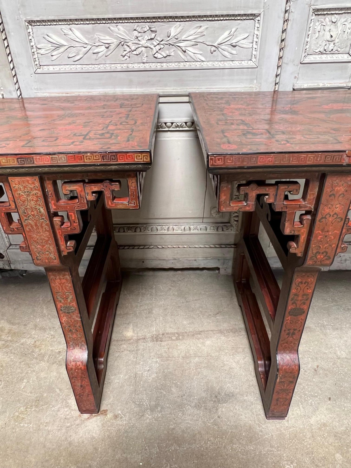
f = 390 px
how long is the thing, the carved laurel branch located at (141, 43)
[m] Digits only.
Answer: 0.762
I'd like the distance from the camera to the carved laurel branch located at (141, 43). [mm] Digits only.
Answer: 1380
